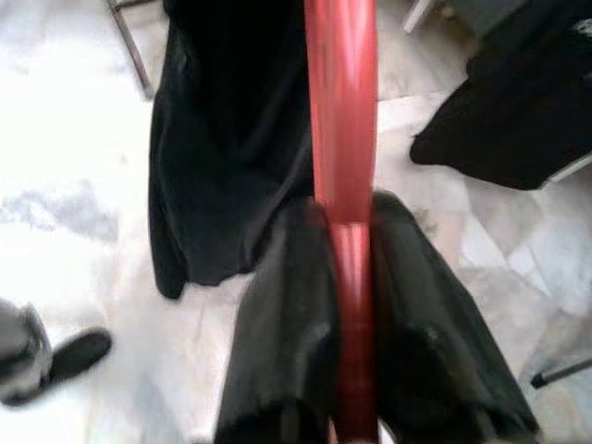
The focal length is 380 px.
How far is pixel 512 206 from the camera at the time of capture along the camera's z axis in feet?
3.46

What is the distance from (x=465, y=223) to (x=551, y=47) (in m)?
0.52

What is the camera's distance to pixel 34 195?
2.744ft

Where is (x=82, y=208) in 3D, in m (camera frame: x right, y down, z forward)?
(-0.482, -0.022, 0.842)

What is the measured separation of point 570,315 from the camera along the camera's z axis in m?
0.94

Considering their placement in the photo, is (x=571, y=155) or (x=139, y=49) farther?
(x=139, y=49)

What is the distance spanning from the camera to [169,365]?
72.7 centimetres

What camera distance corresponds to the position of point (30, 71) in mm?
965

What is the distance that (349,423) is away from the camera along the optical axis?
6.6 cm

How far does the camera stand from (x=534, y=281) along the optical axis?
959 mm

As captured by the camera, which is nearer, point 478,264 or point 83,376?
point 83,376

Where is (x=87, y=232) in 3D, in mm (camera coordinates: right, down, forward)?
(-459, 32, 820)

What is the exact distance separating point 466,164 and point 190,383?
2.582 ft

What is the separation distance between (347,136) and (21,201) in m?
0.98

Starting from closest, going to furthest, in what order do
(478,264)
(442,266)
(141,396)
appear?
(442,266), (141,396), (478,264)

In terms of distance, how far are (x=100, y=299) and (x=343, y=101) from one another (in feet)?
2.72

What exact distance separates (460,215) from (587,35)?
53.3cm

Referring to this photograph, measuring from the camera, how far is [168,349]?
74.0 cm

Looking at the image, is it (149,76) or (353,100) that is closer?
(353,100)

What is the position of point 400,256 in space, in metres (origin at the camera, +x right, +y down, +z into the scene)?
(0.018, 0.007, 0.064)

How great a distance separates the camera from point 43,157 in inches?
34.53

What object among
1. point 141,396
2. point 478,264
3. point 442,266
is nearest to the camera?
point 442,266
